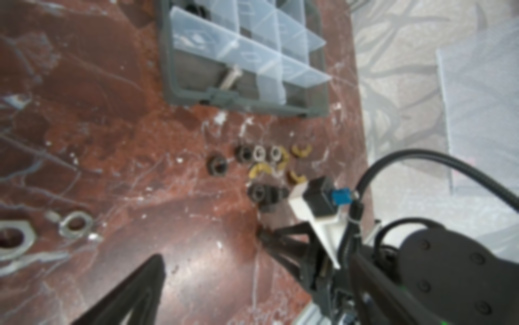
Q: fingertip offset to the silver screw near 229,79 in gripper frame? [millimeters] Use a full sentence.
Your fingertips get to the silver screw near 229,79 if you move the hand 36 millimeters to the left, 71 millimeters up and 203 millimeters forward.
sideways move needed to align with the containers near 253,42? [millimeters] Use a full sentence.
The left-right offset of the containers near 253,42 with respect to the end effector is 3 millimeters to the left.
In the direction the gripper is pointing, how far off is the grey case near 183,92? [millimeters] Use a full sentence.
Along the gripper's pointing direction, the grey case near 183,92 lies ahead of the fingertips by 119 millimeters.
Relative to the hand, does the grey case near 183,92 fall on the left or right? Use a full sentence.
With respect to the fingers, the grey case near 183,92 is located on the left.
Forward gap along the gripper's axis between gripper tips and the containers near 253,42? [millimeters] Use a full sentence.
To be level with the containers near 253,42, the gripper must still advance 194 millimeters.
